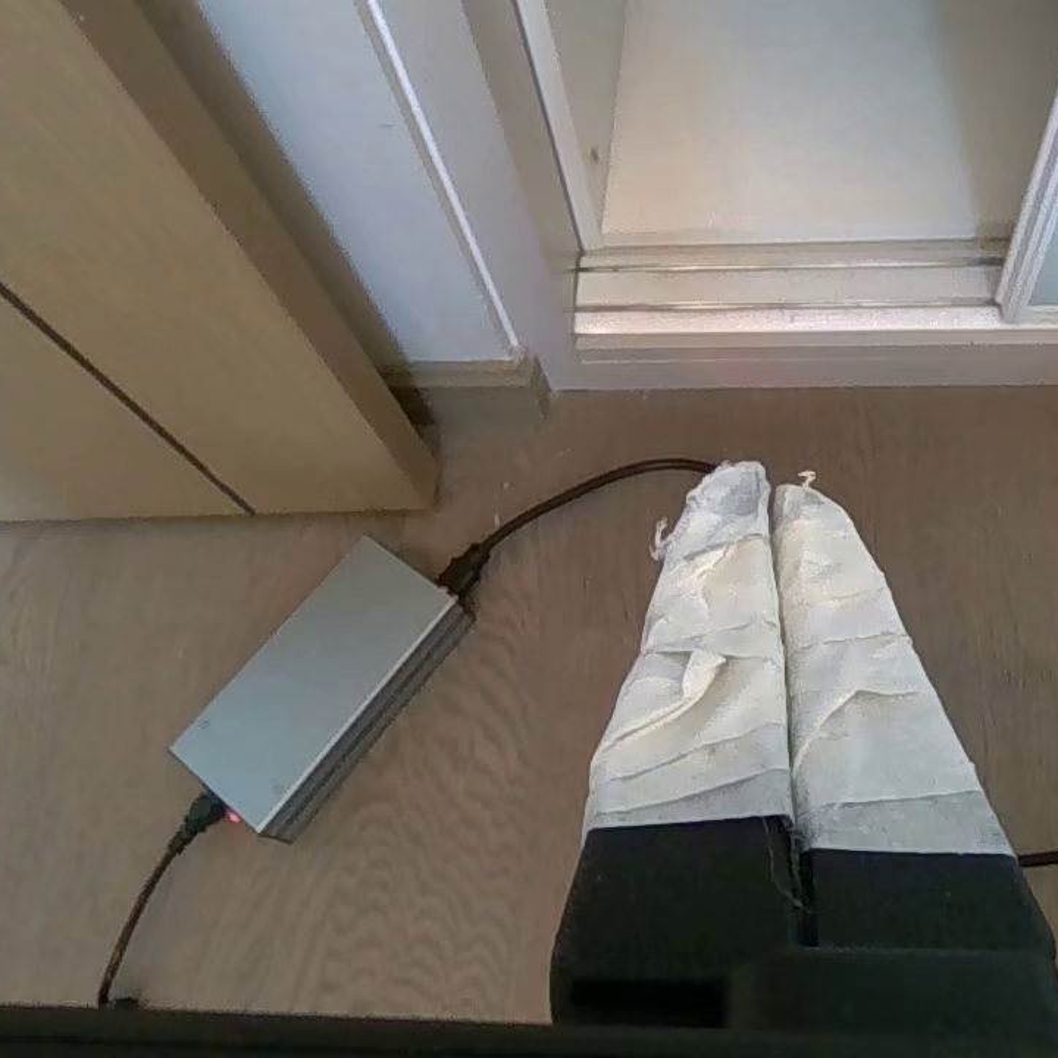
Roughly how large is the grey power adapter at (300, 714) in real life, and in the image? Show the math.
Actual span ~ 20.4 cm
Endpoints: (223, 801), (423, 578)
Span in pixels = sqrt((423 - 223)**2 + (801 - 578)**2) = 300 px
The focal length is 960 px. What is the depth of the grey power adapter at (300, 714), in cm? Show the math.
Depth = focal length * actual span / span in pixels = 960 * 20.4 / 300 = 65.3 cm
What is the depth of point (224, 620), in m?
0.787
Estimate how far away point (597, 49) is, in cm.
82.3
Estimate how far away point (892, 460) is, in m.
0.803
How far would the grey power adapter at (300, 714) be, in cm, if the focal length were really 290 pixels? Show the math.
Depth = focal length * actual span / span in pixels = 290 * 20.4 / 300 = 19.7 cm
